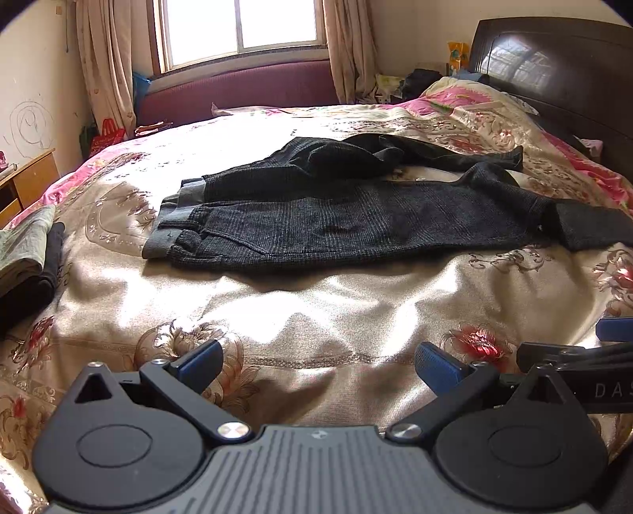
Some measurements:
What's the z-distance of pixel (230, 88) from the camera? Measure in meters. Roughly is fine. 1.87 meters.
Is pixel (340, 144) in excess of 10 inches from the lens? Yes.
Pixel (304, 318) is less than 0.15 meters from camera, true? No.
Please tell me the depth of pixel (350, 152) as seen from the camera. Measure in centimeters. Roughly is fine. 43 centimeters.
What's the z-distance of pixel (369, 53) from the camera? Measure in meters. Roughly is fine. 1.77 meters.
